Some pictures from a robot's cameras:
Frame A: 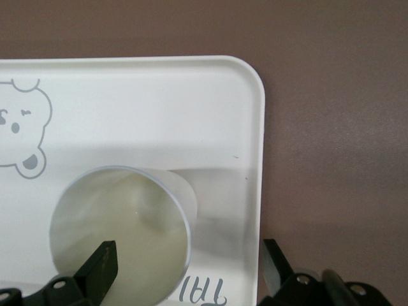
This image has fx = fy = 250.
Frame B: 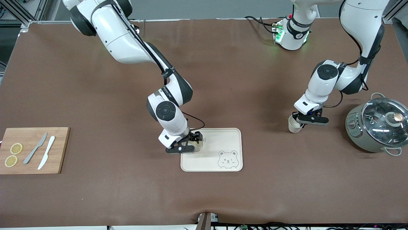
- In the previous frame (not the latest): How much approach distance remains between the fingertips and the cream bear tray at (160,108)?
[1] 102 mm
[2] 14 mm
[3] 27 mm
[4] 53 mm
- 4
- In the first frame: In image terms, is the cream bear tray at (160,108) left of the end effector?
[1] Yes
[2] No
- 1
